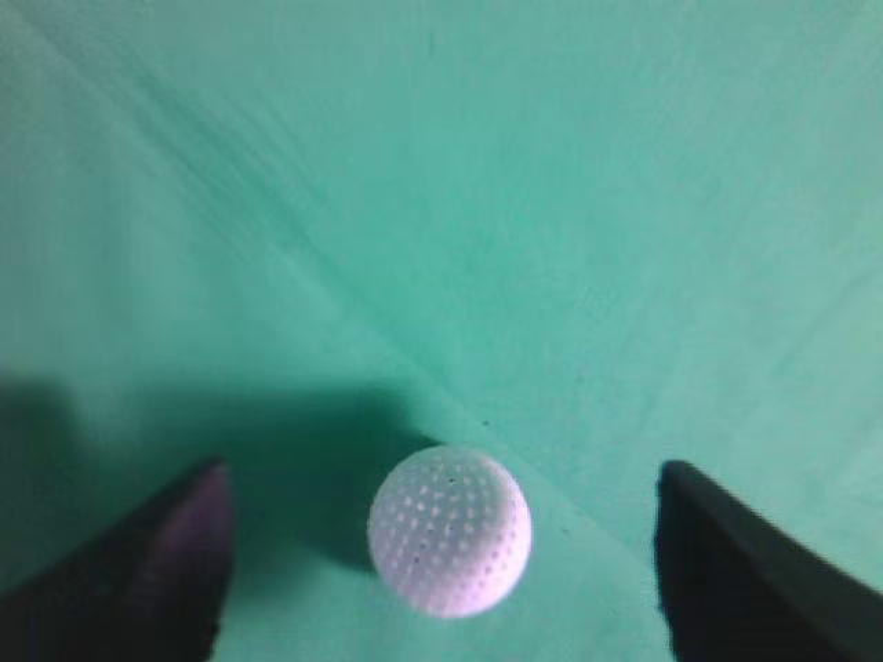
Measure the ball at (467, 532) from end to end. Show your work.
True size ≈ 4.1 cm
Opposite edges: (369, 532), (531, 532)
Apparent size = 531 - 369 = 162 px
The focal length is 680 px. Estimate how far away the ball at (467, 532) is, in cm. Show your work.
Distance = focal length × true size / apparent size = 680 × 4.1 / 162 = 17.2 cm
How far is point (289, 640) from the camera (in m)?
0.201
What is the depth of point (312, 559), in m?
0.200
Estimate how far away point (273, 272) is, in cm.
19.8
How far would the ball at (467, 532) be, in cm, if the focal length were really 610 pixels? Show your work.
Distance = focal length × true size / apparent size = 610 × 4.1 / 162 = 15.4 cm
